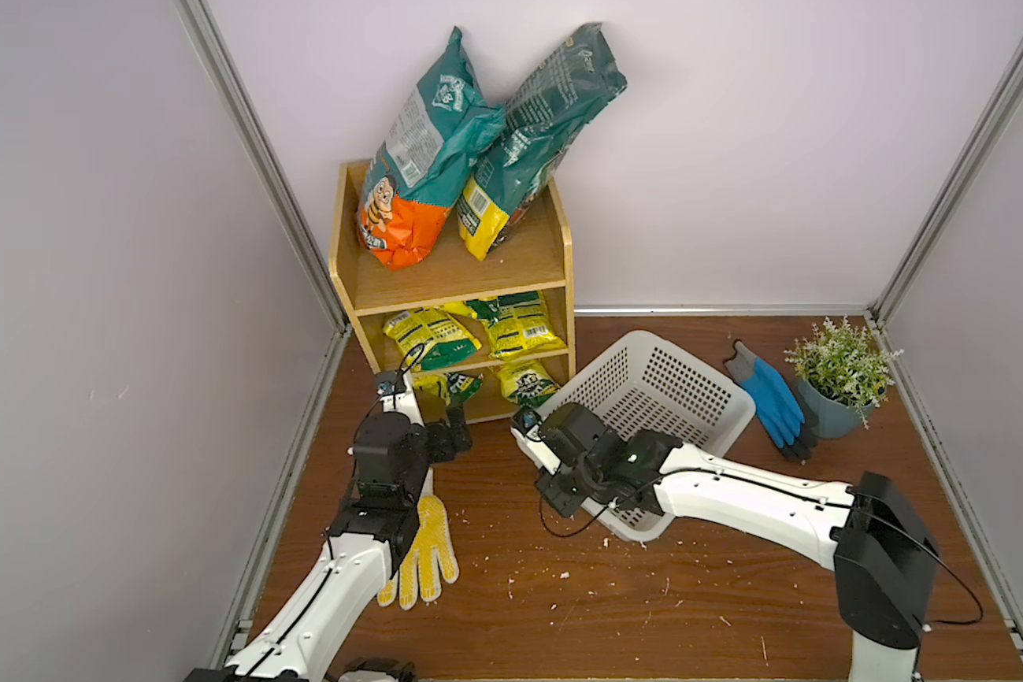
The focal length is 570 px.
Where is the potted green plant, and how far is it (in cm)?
(843, 374), 91.4 cm
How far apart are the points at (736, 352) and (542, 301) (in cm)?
39.8
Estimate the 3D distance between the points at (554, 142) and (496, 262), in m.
0.20
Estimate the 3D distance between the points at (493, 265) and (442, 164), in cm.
17.1
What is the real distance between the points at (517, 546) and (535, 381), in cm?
29.8
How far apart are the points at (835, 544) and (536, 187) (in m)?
0.56
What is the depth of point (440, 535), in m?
0.92
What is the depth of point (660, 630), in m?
0.83
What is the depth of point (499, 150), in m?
0.77
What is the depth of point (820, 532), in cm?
47.7
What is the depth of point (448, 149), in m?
0.72
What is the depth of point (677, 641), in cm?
81.8
